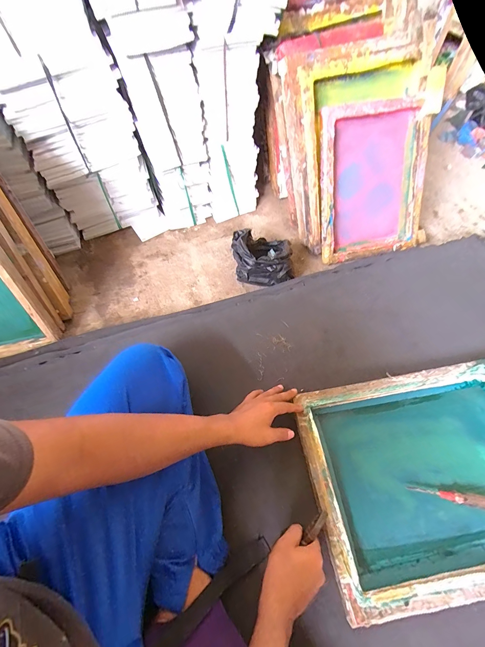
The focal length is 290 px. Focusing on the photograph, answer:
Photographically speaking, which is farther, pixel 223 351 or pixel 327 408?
pixel 223 351

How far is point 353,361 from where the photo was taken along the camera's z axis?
0.657m

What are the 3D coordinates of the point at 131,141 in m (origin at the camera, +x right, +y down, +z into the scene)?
(-0.303, -0.497, 0.778)

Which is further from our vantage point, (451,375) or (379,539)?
(451,375)

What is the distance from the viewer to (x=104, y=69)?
2.048 feet

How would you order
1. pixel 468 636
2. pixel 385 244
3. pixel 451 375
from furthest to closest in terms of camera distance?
pixel 385 244 > pixel 451 375 > pixel 468 636

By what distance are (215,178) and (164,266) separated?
0.313m

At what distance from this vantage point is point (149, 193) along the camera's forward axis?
914mm

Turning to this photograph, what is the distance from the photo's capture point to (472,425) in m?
0.581

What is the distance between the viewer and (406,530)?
0.507 m

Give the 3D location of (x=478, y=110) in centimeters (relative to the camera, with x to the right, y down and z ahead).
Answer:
(86.3, -77.7, 104.3)

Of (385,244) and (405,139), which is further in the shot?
(385,244)

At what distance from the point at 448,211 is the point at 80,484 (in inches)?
46.76

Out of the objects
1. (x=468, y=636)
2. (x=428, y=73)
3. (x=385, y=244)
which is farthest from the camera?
(x=385, y=244)

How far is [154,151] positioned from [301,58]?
18.31 inches

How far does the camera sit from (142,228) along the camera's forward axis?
999 millimetres

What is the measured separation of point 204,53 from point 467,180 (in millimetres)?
949

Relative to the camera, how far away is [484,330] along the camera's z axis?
704mm

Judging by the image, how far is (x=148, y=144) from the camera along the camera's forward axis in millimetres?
840

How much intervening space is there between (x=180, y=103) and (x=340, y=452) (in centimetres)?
85.8

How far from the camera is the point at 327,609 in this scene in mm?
470

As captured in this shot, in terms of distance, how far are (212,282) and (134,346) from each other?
0.380 meters

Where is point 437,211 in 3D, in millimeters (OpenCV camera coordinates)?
(637, -367, 934)
